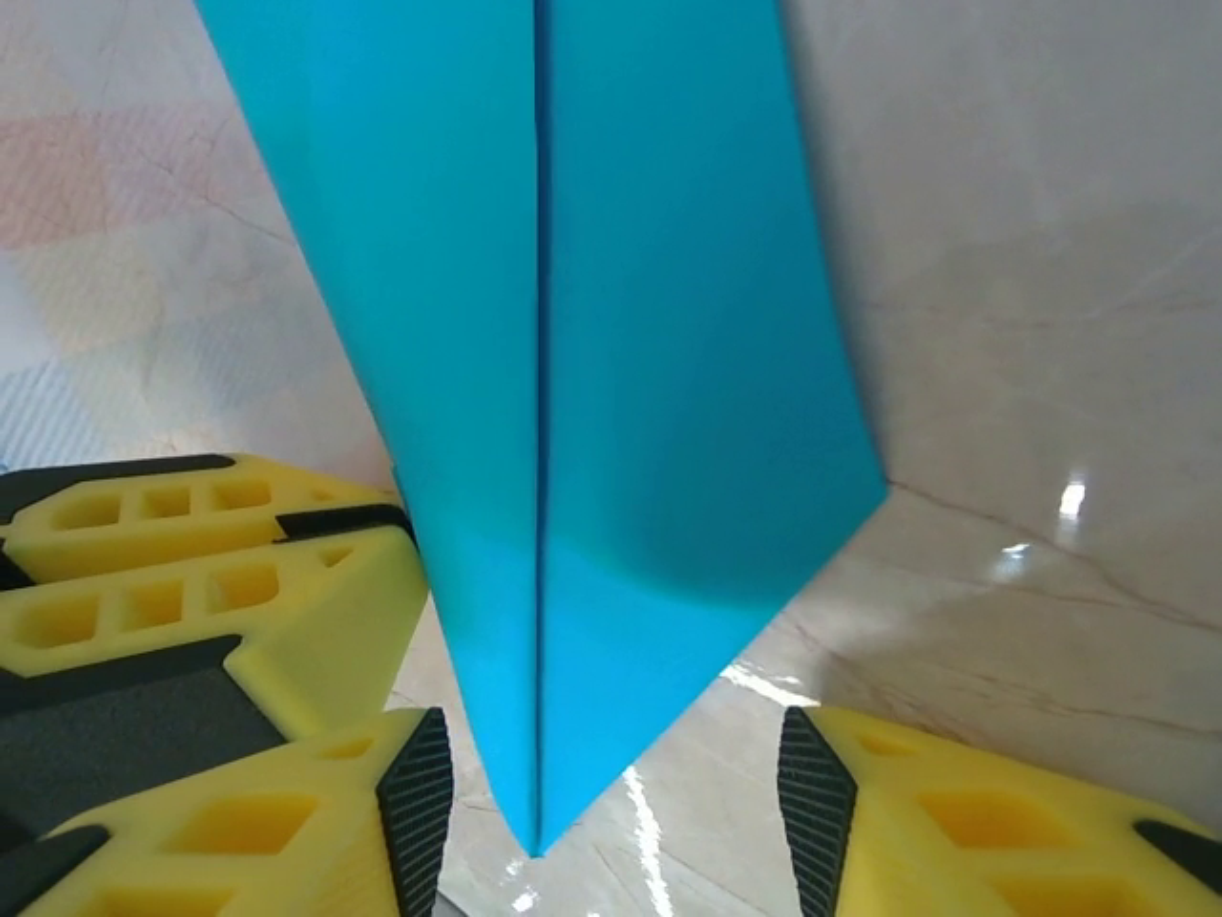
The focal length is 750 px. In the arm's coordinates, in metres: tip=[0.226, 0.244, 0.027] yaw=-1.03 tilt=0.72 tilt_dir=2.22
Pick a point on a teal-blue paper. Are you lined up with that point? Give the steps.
Teal-blue paper: pixel (579, 300)
Where the gripper would land, going straight down: (695, 665)
Gap right in the image ≈ -0.018 m
Gap up in the image ≈ 0.048 m
Image right, in the arm's axes = (cos(yaw), sin(yaw)) = (cos(-1.03), sin(-1.03)) = (0.515, -0.857)
Image up, in the arm's axes = (-sin(yaw), cos(yaw)) = (0.857, 0.515)
Move = gap right × image right + gap up × image up = -0.018 × (0.515, -0.857) + 0.048 × (0.857, 0.515) = (0.032, 0.040) m
Goal = tip + move = (0.226, 0.244) + (0.032, 0.040) = (0.258, 0.284) m
Distance to move = √(0.032² + 0.040²) = 0.051 m
Lined up (within 0.02 m)? 0.051 ≥ 0.02, so no
